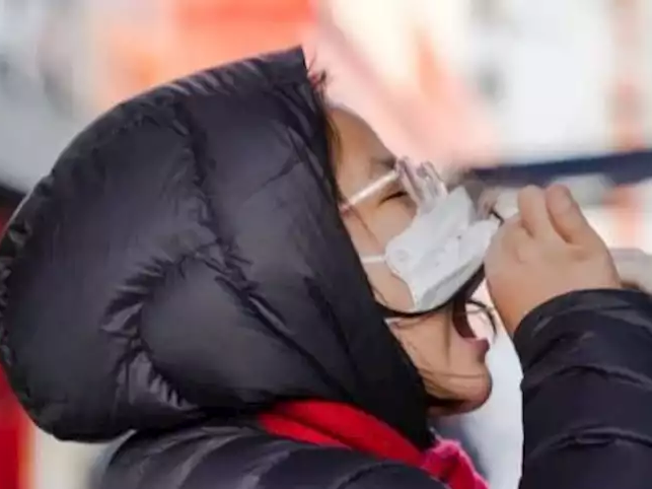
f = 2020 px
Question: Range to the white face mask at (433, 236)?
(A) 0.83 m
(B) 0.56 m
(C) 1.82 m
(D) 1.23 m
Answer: (D) 1.23 m

